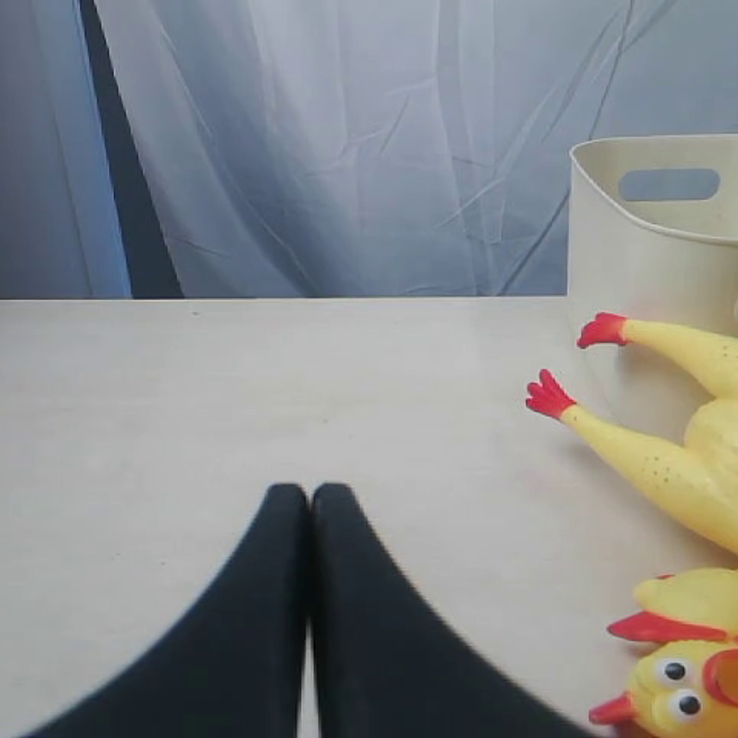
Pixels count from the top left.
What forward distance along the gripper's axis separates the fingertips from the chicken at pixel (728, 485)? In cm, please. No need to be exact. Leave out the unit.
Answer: 18
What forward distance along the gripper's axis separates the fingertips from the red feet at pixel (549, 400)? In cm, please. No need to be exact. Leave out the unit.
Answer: 31
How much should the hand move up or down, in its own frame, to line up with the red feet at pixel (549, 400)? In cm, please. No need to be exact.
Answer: down: 12
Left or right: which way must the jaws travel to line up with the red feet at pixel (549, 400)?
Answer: right
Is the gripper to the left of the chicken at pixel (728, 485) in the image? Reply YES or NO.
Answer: YES
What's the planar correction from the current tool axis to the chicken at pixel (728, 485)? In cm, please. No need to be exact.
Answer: right: 18 / down: 10
